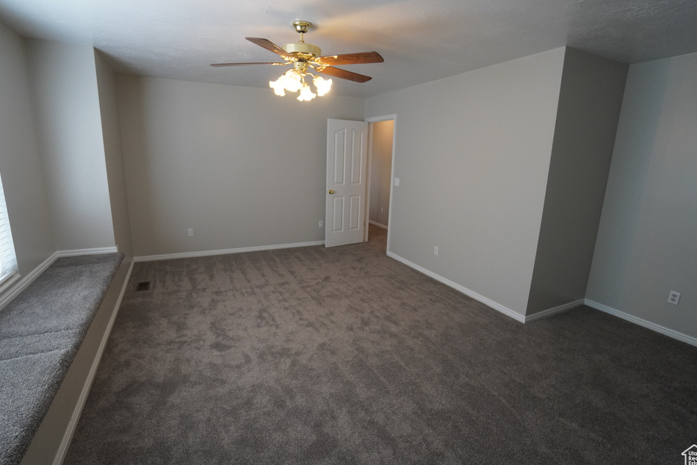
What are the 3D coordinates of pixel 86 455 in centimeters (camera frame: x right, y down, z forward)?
(-134, 113, 163)

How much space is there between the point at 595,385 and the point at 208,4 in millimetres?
3560

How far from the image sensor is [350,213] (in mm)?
5471

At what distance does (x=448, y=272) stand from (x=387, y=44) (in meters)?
2.56

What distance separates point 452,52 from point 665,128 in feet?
6.46

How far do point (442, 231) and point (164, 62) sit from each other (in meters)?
3.54

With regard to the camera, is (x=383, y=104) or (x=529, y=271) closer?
(x=529, y=271)

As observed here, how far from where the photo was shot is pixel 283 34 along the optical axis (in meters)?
2.41

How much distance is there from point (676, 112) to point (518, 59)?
136cm

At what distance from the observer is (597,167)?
3.15m

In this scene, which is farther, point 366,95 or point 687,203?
point 366,95

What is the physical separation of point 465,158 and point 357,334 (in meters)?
2.20

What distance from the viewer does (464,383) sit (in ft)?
7.53

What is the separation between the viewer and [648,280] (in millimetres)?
3115

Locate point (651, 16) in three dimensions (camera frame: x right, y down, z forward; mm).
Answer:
(1800, -1289, 1965)

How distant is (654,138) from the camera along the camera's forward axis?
9.71 feet

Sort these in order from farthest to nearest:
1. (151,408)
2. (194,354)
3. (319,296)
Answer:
(319,296)
(194,354)
(151,408)

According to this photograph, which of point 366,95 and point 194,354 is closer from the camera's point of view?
point 194,354

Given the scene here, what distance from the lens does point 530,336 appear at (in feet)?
9.52

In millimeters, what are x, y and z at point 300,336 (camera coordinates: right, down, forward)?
(-417, 884, 2765)

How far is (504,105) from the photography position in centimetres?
309

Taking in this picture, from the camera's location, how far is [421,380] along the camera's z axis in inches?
90.8

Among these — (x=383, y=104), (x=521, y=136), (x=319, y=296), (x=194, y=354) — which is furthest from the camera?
(x=383, y=104)
